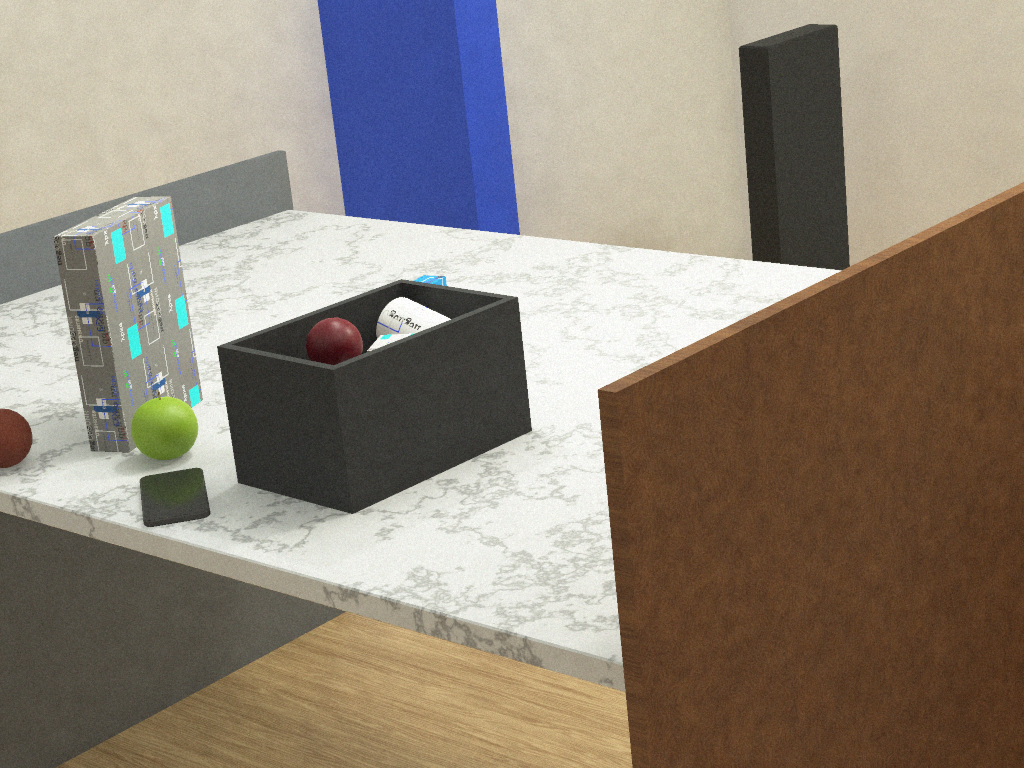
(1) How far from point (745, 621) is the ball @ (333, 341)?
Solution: 0.66 m
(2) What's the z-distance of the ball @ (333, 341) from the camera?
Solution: 2.35 m
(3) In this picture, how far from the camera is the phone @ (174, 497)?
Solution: 2.34 m
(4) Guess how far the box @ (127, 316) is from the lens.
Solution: 2.52 m
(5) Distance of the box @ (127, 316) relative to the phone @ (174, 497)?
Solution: 0.30 m
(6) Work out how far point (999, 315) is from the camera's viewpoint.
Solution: 2.24 m
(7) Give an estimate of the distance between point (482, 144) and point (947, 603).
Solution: 2.87 m
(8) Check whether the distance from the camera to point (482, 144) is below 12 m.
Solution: yes
